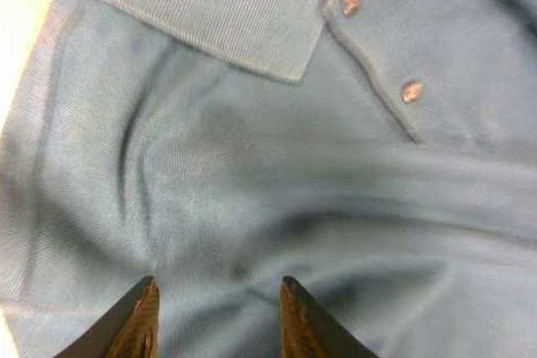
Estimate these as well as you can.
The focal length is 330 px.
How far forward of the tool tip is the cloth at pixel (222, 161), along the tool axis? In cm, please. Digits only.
8.3

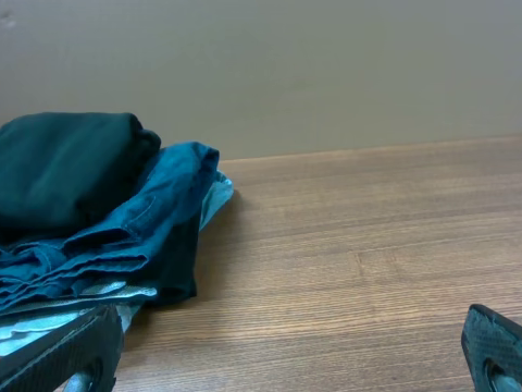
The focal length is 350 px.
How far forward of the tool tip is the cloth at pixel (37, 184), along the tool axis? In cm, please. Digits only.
19.0

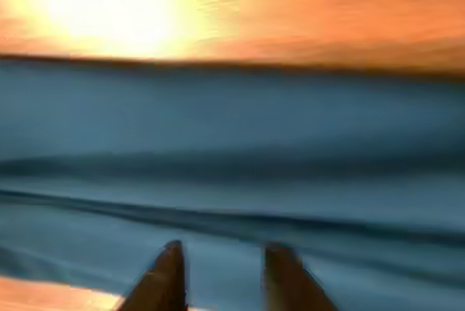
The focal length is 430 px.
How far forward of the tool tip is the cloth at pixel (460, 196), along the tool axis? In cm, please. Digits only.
7.5

